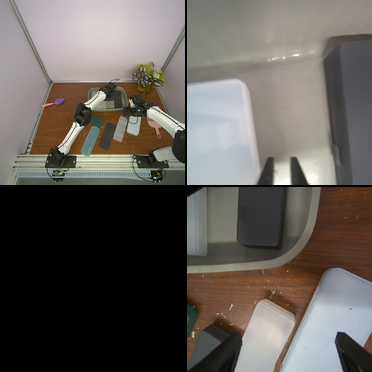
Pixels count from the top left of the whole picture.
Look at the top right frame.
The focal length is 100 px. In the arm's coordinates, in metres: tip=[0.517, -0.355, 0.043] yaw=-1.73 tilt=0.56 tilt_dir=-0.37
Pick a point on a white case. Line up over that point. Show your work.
White case: at (195, 128)
Spot straight below the gripper: (280, 152)
Gap right in the picture ≈ -0.074 m
Gap up in the picture ≈ 0.026 m
Picture right, in the arm's axes = (cos(yaw), sin(yaw)) = (cos(-1.73), sin(-1.73)) = (-0.159, -0.987)
Picture up, in the arm's axes = (-sin(yaw), cos(yaw)) = (0.987, -0.159)
Move = gap right * picture right + gap up * picture up = -0.074 * (-0.159, -0.987) + 0.026 * (0.987, -0.159) = (0.037, 0.069) m
Goal = tip + move = (0.517, -0.355) + (0.037, 0.069) = (0.554, -0.286) m
Length of the move = sqrt(0.037^2 + 0.069^2) = 0.078 m
Lined up to begin with (within 0.02 m)? 0.078 >= 0.02, so no
